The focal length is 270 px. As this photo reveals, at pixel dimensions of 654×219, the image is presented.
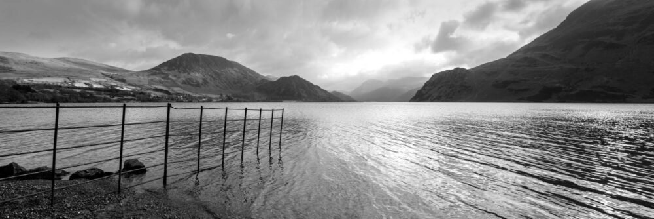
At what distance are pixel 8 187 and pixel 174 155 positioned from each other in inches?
510

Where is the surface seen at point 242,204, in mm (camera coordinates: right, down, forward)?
(-4909, 5515, 15594)

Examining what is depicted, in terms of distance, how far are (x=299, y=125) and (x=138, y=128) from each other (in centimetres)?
3116

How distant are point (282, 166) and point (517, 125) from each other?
59527 mm

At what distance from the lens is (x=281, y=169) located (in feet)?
76.7

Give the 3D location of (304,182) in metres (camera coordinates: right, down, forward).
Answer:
(-1.68, 5.43, 20.02)

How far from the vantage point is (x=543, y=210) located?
586 inches

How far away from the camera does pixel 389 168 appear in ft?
79.6

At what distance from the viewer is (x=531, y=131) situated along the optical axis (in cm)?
5016

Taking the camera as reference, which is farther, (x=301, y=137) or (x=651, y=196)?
(x=301, y=137)

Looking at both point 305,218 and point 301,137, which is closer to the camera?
point 305,218

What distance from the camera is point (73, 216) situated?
1227 cm

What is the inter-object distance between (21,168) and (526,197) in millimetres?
34906

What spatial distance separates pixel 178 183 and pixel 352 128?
42905 mm

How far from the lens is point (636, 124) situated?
2398 inches

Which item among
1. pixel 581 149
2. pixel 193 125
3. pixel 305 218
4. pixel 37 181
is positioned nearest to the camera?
pixel 305 218

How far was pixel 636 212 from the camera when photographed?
568 inches

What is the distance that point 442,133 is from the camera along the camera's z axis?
4838 cm

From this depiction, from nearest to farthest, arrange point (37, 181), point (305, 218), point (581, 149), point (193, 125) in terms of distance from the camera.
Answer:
point (305, 218) < point (37, 181) < point (581, 149) < point (193, 125)

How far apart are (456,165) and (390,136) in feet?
64.8

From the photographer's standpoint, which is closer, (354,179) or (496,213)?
(496,213)

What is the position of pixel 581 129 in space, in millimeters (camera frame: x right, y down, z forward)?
(49620, 3885, 52406)

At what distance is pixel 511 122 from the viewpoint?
66.9 meters
